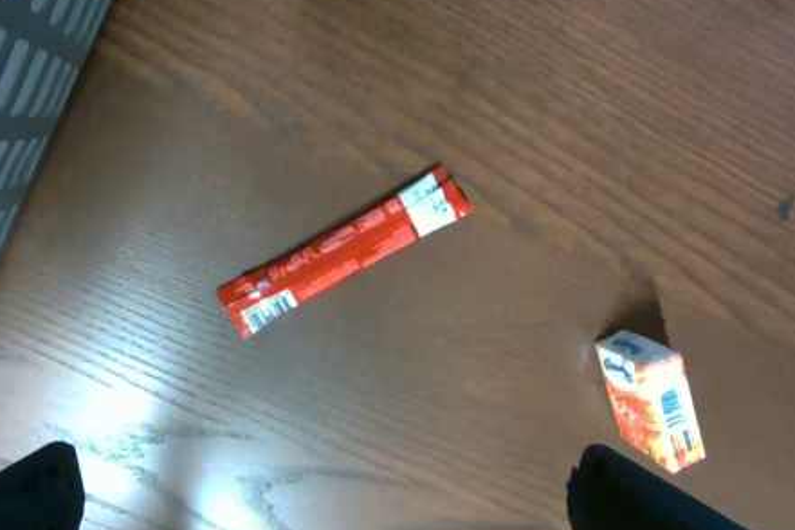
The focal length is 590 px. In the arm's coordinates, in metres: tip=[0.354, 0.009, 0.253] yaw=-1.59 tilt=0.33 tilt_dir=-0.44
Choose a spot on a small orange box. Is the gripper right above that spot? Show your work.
Small orange box: at (644, 368)
Spot straight below the gripper: (258, 257)
Offset right in the picture ≈ 0.221 m
Offset up in the picture ≈ -0.061 m
Picture right, in the arm's axes = (cos(yaw), sin(yaw)) = (cos(-1.59), sin(-1.59)) = (-0.019, -1.000)
Picture up, in the arm's axes = (-sin(yaw), cos(yaw)) = (1.000, -0.019)
Move = offset right * picture right + offset up * picture up = 0.221 * (-0.019, -1.000) + (-0.061) * (1.000, -0.019) = (-0.065, -0.220) m
Goal = tip + move = (0.354, 0.009) + (-0.065, -0.220) = (0.289, -0.211) m
Length of the move = sqrt((-0.065)^2 + (-0.220)^2) = 0.229 m
Lined up (within 0.02 m)? 0.229 >= 0.02, so no
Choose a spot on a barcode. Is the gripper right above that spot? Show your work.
Barcode: at (258, 314)
Spot straight below the gripper: (258, 257)
Offset right in the picture ≈ 0.000 m
Offset up in the picture ≈ -0.034 m
Picture right, in the arm's axes = (cos(yaw), sin(yaw)) = (cos(-1.59), sin(-1.59)) = (-0.019, -1.000)
Picture up, in the arm's axes = (-sin(yaw), cos(yaw)) = (1.000, -0.019)
Move = offset right * picture right + offset up * picture up = 0.000 * (-0.019, -1.000) + (-0.034) * (1.000, -0.019) = (-0.034, 0.001) m
Goal = tip + move = (0.354, 0.009) + (-0.034, 0.001) = (0.320, 0.010) m
Length of the move = sqrt((-0.034)^2 + 0.001^2) = 0.034 m
Lined up (within 0.02 m)? 0.034 >= 0.02, so no
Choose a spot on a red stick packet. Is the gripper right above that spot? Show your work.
Red stick packet: at (422, 206)
Spot straight below the gripper: (258, 257)
Offset right in the picture ≈ 0.098 m
Offset up in the picture ≈ 0.031 m
Picture right, in the arm's axes = (cos(yaw), sin(yaw)) = (cos(-1.59), sin(-1.59)) = (-0.019, -1.000)
Picture up, in the arm's axes = (-sin(yaw), cos(yaw)) = (1.000, -0.019)
Move = offset right * picture right + offset up * picture up = 0.098 * (-0.019, -1.000) + 0.031 * (1.000, -0.019) = (0.029, -0.099) m
Goal = tip + move = (0.354, 0.009) + (0.029, -0.099) = (0.383, -0.090) m
Length of the move = sqrt(0.029^2 + (-0.099)^2) = 0.103 m
Lined up (within 0.02 m)? 0.103 >= 0.02, so no
